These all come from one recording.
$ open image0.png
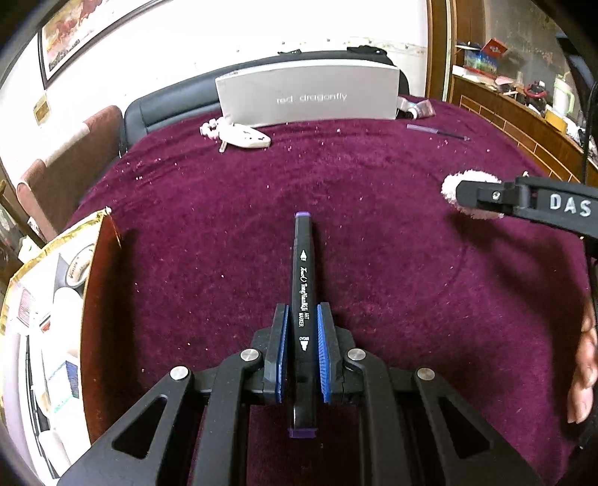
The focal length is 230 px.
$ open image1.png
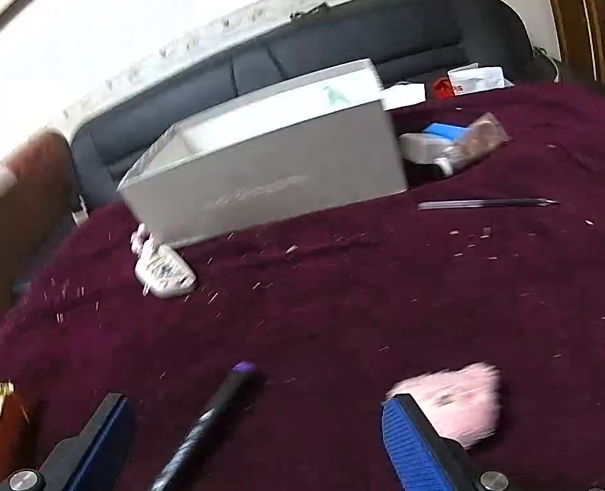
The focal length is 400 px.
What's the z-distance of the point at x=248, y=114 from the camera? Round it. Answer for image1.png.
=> About 51 cm.
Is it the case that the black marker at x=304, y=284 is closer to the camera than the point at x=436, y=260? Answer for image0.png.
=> Yes.
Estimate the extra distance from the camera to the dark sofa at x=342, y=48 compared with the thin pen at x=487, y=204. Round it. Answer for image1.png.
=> About 89 cm.
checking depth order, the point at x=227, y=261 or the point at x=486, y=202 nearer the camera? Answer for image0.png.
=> The point at x=486, y=202.
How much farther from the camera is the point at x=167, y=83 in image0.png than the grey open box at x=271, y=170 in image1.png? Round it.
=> 64 cm.
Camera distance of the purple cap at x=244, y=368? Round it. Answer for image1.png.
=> About 26 cm.
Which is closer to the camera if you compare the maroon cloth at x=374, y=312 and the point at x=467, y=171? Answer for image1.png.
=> The maroon cloth at x=374, y=312.
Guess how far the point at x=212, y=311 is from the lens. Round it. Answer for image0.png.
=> About 14 cm.
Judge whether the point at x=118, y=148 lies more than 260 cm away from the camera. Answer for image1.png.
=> No.
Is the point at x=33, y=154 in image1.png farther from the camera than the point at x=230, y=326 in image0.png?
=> Yes.
